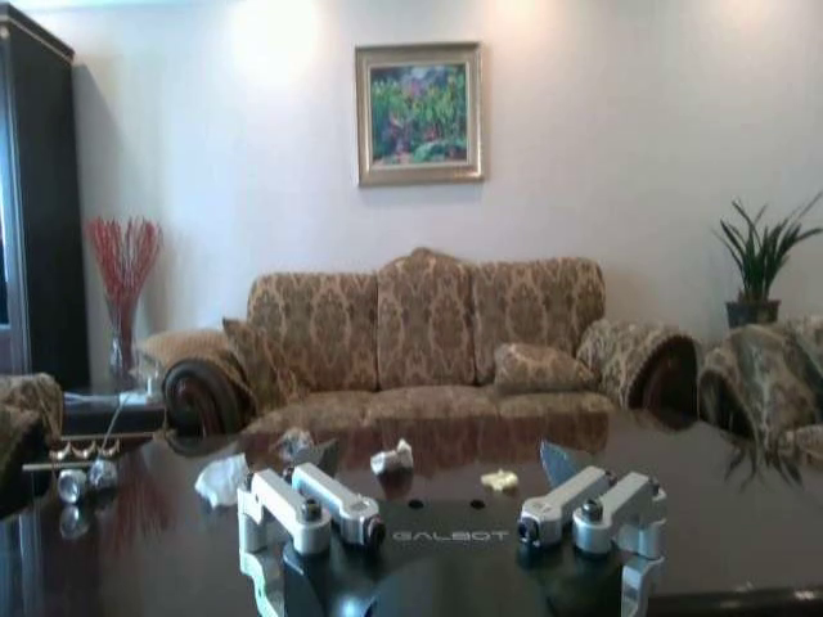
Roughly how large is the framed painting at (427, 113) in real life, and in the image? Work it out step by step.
Real size ≈ 76.4 cm
Edge pixels: (358, 115), (480, 112)
Size in pixels = √((480 - 358)² + (115 - 112)²) = 122 px
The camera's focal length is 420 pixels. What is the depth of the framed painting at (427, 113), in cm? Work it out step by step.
Depth = focal length × real size / size in pixels = 420 × 76.4 / 122 = 263.0 cm
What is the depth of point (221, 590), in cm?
58.8
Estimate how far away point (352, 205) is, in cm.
264.4
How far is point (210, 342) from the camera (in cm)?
225.7
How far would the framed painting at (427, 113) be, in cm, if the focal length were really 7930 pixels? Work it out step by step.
Depth = focal length × real size / size in pixels = 7930 × 76.4 / 122 = 4966.0 cm
